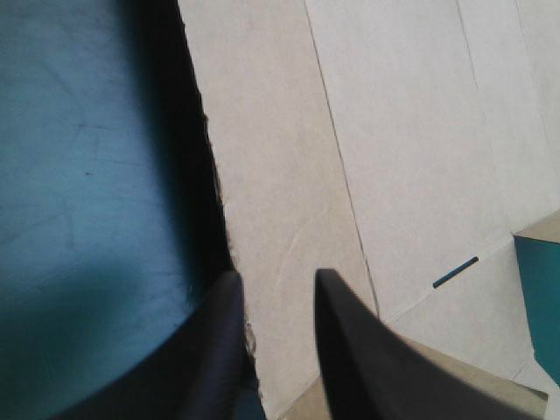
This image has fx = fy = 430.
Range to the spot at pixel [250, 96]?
around 207mm
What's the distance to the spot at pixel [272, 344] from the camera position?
around 194mm
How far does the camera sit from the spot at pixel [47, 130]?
around 159mm
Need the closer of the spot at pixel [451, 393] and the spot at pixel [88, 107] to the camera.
the spot at pixel [451, 393]
